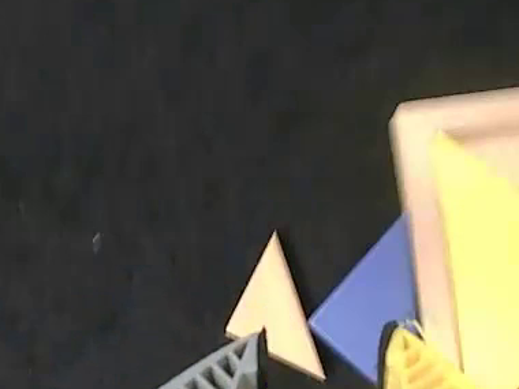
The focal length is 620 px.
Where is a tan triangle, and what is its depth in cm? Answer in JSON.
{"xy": [276, 310], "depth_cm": 19.9}
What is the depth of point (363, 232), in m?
0.201
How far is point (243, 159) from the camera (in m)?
0.204
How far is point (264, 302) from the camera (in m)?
0.199
